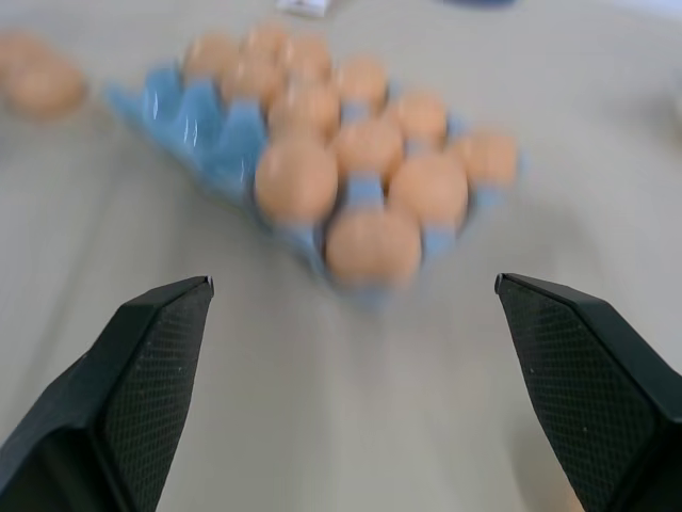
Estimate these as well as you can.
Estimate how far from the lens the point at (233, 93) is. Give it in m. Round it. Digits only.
0.27
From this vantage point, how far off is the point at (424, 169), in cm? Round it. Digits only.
22
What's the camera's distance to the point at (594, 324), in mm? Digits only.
69
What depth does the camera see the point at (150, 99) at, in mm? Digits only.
284
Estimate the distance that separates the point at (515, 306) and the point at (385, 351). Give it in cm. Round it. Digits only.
10
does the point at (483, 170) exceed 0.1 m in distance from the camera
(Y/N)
Y
